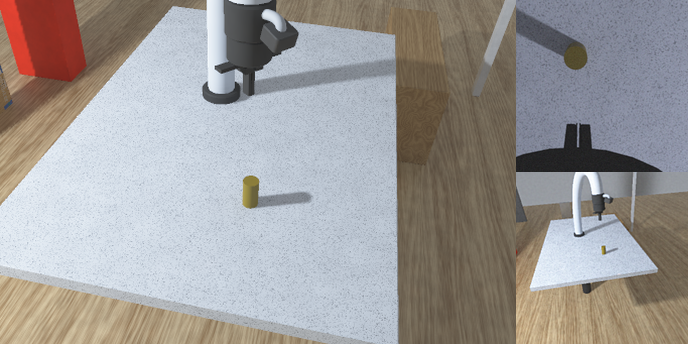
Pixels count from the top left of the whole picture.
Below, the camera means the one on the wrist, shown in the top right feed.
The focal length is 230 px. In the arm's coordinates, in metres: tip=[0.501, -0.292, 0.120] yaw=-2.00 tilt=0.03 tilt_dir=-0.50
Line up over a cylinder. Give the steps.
Cylinder: pixel (575, 56)
Where the gripper would land: (579, 67)
Offset right in the picture ≈ -0.004 m
Offset up in the picture ≈ 0.014 m
Picture right, in the arm's axes = (cos(yaw), sin(yaw)) = (cos(-2.00), sin(-2.00)) = (-0.416, -0.909)
Picture up, in the arm's axes = (-sin(yaw), cos(yaw)) = (0.909, -0.416)
Move = offset right × picture right + offset up × picture up = -0.004 × (-0.416, -0.909) + 0.014 × (0.909, -0.416) = (0.014, -0.002) m
Goal = tip + move = (0.501, -0.292) + (0.014, -0.002) = (0.515, -0.294) m
Length of the move = √(0.014² + (-0.002)²) = 0.014 m
Already lined up (within 0.02 m)? 0.014 < 0.02, so yes
